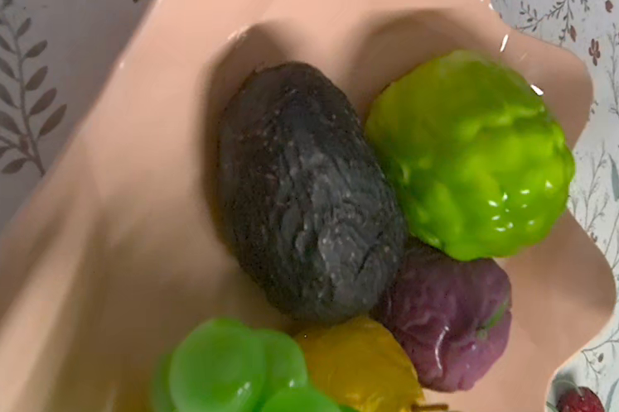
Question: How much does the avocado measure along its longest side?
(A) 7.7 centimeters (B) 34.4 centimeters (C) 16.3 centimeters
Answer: A

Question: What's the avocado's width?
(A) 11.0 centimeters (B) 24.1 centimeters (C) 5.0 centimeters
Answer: C

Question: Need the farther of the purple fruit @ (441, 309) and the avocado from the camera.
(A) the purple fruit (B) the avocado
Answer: A

